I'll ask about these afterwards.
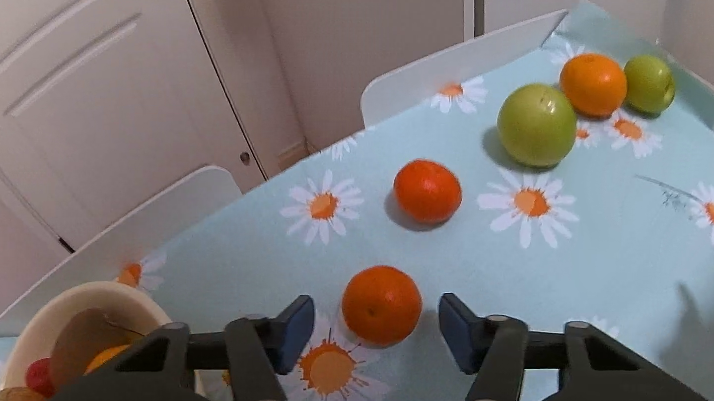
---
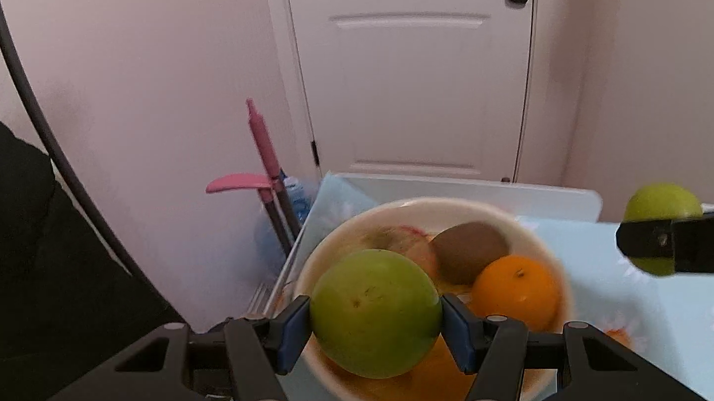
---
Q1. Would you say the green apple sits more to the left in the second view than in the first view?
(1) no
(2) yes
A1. (2)

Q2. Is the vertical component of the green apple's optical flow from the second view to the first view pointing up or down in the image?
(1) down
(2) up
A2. (2)

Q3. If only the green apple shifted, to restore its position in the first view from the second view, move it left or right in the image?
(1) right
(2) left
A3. (1)

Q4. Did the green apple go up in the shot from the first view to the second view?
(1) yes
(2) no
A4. (2)

